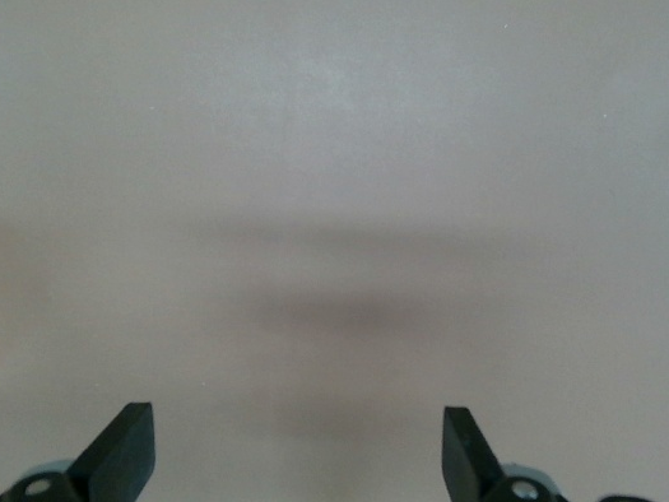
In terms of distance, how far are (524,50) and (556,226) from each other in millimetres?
195

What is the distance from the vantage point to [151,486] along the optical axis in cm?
73.3

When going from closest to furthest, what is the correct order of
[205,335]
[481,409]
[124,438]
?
[124,438] → [205,335] → [481,409]

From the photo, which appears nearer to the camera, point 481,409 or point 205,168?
point 205,168

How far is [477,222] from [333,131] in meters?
0.19

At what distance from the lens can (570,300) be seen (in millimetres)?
589

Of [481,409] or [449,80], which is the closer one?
[449,80]

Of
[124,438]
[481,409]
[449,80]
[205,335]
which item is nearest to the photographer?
[124,438]

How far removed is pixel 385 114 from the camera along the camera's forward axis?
542mm

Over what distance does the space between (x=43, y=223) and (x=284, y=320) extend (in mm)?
293

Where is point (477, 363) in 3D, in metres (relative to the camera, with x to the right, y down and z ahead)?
(0.171, 0.135, 0.611)

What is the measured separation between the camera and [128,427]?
0.12 m

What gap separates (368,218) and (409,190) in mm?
55

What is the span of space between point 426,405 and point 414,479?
0.10 metres

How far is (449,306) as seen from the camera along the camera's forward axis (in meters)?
0.60

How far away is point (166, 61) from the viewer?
0.53 metres

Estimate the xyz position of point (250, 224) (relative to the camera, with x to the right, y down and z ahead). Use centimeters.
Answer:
(-9.5, -3.0, 57.4)

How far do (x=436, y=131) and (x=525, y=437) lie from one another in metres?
0.39

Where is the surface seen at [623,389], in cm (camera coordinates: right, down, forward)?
(34.9, 16.7, 61.6)

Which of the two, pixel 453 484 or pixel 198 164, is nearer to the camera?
pixel 453 484

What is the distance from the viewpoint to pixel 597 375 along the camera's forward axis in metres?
0.61

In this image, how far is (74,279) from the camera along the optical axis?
59.2cm

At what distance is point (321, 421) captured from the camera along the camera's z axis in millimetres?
632
